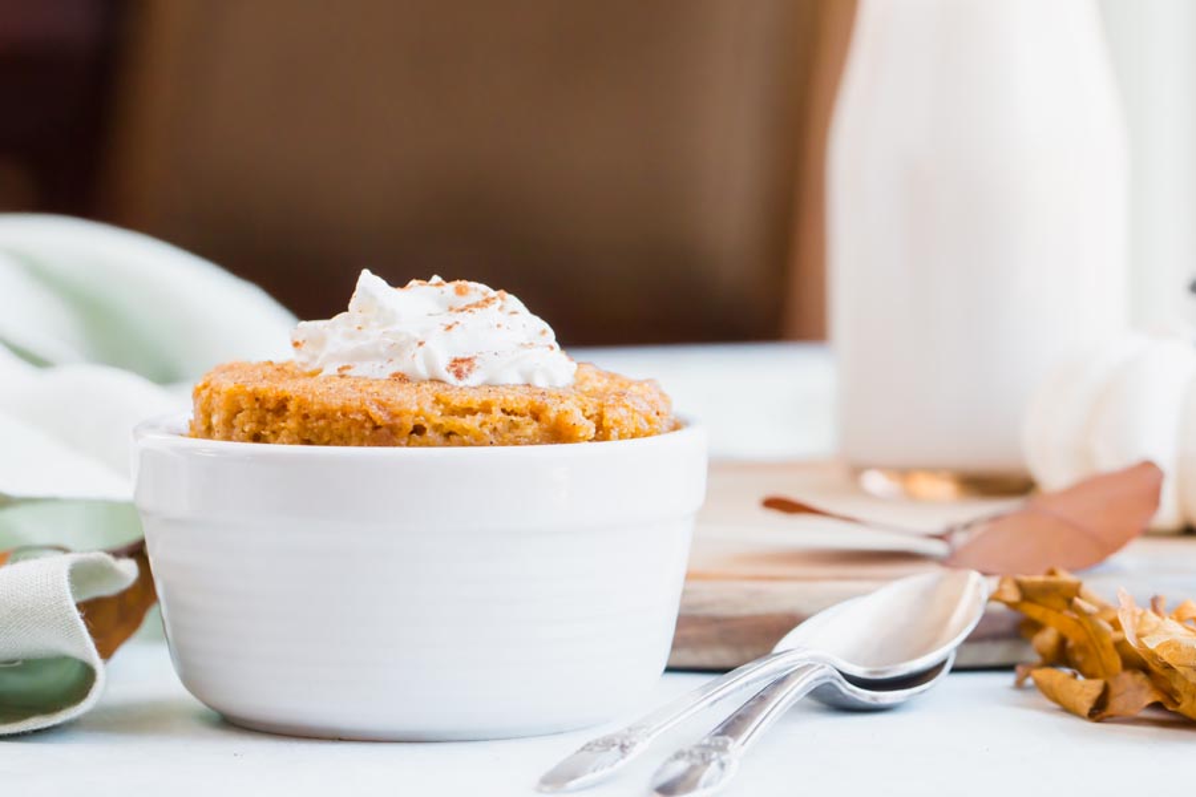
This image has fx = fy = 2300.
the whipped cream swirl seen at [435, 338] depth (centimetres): 38.4
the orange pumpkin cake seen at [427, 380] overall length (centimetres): 7.7
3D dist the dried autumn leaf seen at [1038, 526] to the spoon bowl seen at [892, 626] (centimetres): 6.3
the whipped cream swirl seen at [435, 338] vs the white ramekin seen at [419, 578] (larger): white ramekin
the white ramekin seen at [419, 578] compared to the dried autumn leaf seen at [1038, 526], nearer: white ramekin
